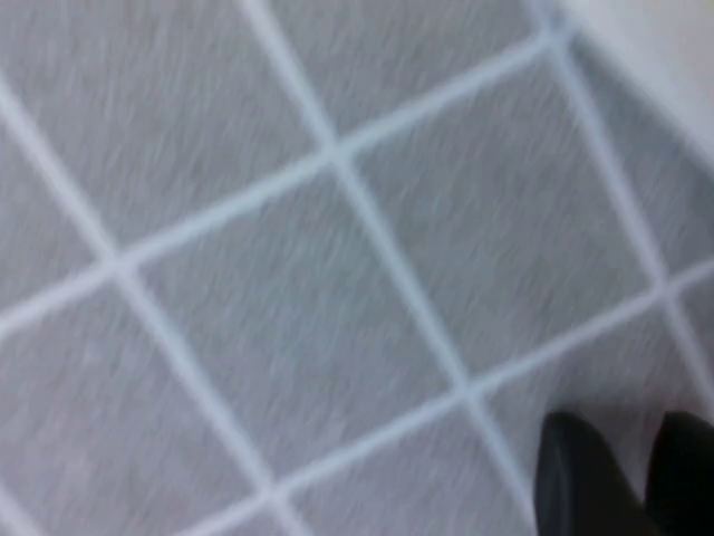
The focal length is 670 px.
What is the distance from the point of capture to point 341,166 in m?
0.112

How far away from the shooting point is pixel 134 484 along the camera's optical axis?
122mm

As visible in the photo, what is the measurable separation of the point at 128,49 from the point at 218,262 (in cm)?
3.6

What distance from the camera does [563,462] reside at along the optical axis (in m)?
0.097

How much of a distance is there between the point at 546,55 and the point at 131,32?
0.065m

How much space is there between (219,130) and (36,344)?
47 mm

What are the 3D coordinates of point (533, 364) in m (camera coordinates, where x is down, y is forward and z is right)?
(0.015, 0.125, 0.033)

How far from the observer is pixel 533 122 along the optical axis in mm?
113

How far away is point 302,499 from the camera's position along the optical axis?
127 millimetres

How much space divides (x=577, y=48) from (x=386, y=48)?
3.1cm

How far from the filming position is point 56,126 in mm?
106

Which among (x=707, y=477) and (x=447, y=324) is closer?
(x=707, y=477)

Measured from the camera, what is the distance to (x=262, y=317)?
11.7 centimetres

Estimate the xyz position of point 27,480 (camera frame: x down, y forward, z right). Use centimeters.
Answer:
(3.5, 12.0, -5.8)

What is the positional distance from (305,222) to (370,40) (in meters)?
0.031

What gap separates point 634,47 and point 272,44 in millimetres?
58

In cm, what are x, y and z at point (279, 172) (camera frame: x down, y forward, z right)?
(-1.8, 11.1, -1.2)

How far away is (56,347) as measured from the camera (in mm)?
115

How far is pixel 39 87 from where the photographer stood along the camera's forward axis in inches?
4.10

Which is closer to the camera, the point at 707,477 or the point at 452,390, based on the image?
the point at 707,477

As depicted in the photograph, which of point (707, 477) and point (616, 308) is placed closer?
point (707, 477)
